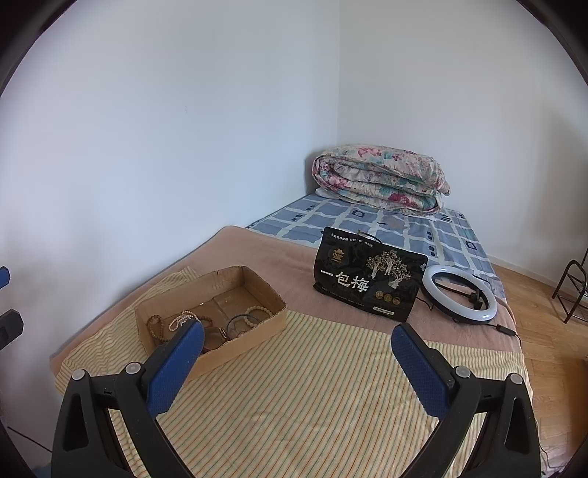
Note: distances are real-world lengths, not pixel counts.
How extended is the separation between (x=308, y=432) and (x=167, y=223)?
0.588 m

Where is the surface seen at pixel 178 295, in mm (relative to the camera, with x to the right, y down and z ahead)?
(-238, 82, 412)

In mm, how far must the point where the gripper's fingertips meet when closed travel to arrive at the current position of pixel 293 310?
348

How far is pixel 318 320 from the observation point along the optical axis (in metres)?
0.438

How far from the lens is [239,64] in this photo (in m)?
0.545

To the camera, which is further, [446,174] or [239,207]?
[446,174]

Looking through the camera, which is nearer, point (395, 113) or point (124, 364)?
point (124, 364)

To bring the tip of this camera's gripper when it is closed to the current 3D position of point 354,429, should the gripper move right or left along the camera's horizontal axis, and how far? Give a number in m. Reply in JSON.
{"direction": "right", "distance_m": 0.083}

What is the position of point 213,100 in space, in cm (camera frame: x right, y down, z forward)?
(-24.7, -46.8, 53.4)

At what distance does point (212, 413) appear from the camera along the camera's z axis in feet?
0.854

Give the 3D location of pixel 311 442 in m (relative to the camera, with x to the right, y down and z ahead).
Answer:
(0.022, 0.255, 0.232)

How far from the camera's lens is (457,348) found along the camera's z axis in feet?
1.154

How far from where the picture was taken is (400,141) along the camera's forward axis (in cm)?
129.4

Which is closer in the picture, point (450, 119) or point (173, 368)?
point (173, 368)

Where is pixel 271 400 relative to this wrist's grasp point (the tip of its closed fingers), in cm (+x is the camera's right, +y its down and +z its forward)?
(-3.7, 18.1, 16.0)

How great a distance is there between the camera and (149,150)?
1.395ft

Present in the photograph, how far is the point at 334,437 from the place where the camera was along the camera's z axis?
0.237m

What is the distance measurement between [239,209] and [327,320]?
55.4 cm

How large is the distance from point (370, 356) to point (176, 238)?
58.1 centimetres

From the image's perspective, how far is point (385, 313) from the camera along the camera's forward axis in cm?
44.2

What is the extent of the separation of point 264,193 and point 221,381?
30.42 inches

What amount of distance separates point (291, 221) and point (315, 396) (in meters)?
0.724

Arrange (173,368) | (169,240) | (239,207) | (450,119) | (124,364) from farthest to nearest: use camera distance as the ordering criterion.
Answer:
(450,119) → (239,207) → (169,240) → (124,364) → (173,368)

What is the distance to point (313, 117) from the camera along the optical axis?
1103 mm

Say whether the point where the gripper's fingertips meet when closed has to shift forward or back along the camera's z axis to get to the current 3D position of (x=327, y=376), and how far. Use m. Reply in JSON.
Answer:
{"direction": "forward", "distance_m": 0.201}

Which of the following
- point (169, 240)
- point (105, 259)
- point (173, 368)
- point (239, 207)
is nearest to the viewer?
point (173, 368)

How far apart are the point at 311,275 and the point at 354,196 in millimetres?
737
